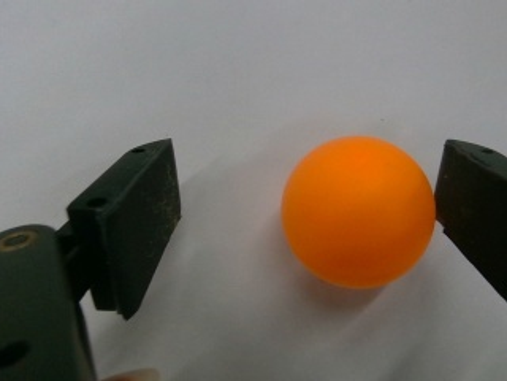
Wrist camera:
How wide should I open the fingers to get around the small smooth orange ball in cm? Digits only.
3.8

